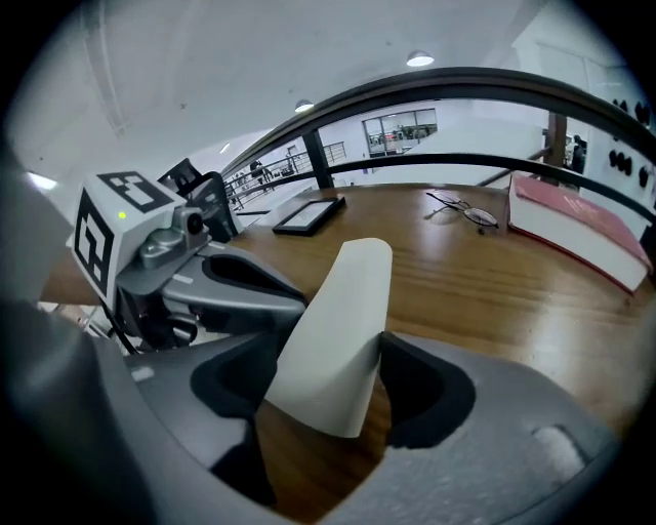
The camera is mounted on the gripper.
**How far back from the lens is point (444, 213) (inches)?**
around 8.6 inches

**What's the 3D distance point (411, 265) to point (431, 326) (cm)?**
around 7.4 centimeters

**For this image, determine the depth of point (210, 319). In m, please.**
around 0.080 meters

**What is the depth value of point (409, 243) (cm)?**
around 19.1 centimeters

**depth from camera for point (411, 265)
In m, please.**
around 0.163 meters

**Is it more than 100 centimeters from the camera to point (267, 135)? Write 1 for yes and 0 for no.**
0

